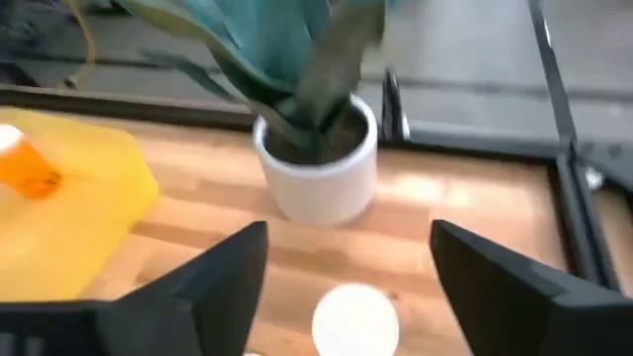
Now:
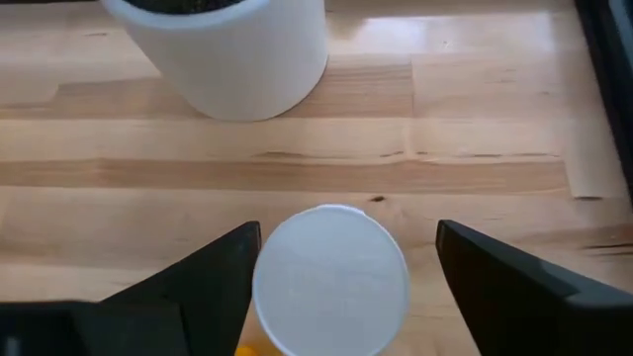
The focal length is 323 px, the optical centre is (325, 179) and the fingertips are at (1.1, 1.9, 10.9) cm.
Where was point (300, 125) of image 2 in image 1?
[348, 234]
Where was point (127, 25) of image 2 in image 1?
[266, 164]
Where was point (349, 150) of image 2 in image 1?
[379, 258]
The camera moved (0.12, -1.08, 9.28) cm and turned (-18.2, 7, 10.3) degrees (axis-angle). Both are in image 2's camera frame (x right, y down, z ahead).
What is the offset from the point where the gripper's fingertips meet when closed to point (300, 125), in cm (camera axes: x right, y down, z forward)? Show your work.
In image 1: (348, 234)
Lens distortion: small
Corrected for the turn = (348, 234) rotated by (18.2, -7, -10.3) degrees = (309, 130)
Parallax in x = 309 - 300 = 9 px, too small to triangulate
Depth by eye ≈ 18.4 cm
Right of the camera = (x - centre x) × depth / focal length = (300 - 325) × 18.4 / 323 = -1.4 cm
Down from the camera = (y - centre y) × depth / focal length = (125 - 179) × 18.4 / 323 = -3.1 cm
Offset = (right, down, depth) - fingertips = (-1.4, -3.1, 18.4) - (1.1, 1.9, 10.9) = (-2.5, -5.0, 7.5) cm
Between the fingers? no
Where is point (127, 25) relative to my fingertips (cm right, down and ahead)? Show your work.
In image 1: (266, 164)
Lens distortion: small
Corrected for the turn = (266, 164) rotated by (18.2, -7, -10.3) degrees = (207, 70)
Parallax in x = 207 - 127 = 80 px
Pixels from centre = 207 - 325 = -118 px
Depth = (focal length × move right - pixels from centre × move ahead) / parallax = (323 × 0.12 - (-118) × 9.28) / 80 = (38.76 - (-1095.04)) / 80 = 1133.8 / 80 = 14.2 cm
Right of the camera ≈ -8.8 cm
Down from the camera ≈ -6.9 cm
Offset = (right, down, depth) - fingertips = (-8.8, -6.9, 14.2) - (1.1, 1.9, 10.9) = (-9.9, -8.8, 3.3) cm
Between the fingers? no
